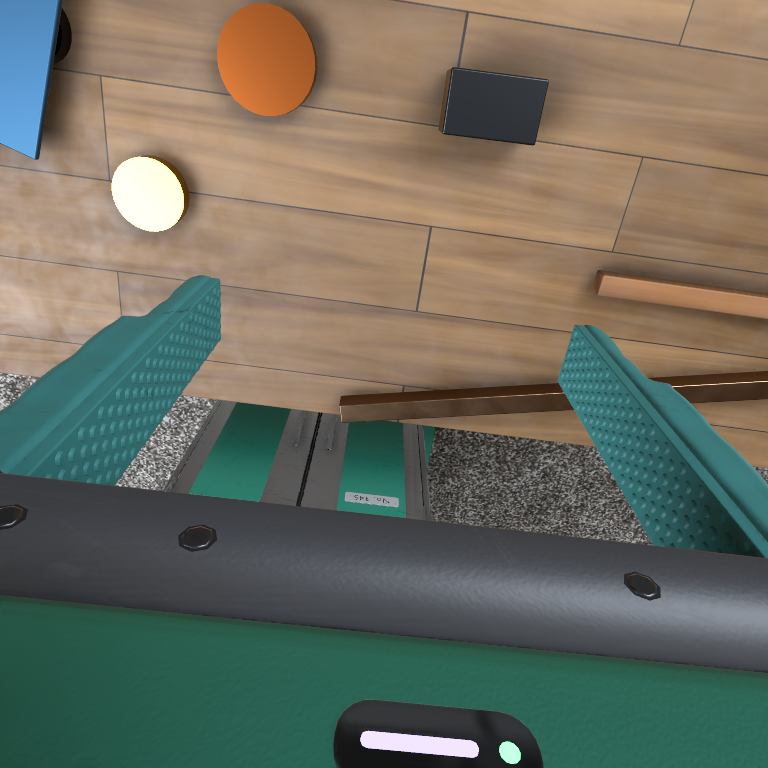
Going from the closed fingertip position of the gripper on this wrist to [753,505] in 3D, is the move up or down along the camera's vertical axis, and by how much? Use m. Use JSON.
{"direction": "down", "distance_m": 0.044}

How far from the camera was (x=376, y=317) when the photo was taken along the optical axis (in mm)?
598

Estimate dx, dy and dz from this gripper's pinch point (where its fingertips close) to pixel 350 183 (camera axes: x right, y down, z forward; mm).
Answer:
(-37, -173, 329)

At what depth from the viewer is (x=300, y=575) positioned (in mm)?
68

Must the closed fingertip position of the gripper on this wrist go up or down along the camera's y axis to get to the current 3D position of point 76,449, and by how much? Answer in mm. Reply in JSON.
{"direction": "down", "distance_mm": 32}

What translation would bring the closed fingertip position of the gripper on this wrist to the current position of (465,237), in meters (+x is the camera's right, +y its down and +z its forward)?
(0.077, -0.127, 0.350)

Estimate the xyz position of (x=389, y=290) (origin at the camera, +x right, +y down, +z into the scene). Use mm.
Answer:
(6, -98, 584)

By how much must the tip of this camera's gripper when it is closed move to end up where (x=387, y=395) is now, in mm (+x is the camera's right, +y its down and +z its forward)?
(0, 33, 426)

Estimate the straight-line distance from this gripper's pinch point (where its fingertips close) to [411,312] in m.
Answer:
0.393

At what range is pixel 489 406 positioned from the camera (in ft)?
2.029

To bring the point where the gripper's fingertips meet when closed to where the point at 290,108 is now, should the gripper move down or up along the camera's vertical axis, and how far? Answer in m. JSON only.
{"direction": "up", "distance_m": 0.224}

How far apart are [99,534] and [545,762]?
2.20 inches

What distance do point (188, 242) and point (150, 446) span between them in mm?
1204

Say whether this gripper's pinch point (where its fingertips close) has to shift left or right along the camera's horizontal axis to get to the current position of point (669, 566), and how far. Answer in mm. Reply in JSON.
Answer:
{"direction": "right", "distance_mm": 36}

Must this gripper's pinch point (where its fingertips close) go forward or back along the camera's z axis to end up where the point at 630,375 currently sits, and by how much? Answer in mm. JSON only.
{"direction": "back", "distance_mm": 42}

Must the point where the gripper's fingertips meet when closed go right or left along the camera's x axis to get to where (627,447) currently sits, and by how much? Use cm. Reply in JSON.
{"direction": "right", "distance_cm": 6.3}

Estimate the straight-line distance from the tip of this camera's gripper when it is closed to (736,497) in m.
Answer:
0.123

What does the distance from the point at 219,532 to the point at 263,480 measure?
79.1 centimetres

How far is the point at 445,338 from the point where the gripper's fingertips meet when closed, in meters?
0.407

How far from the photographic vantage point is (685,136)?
51.2 cm
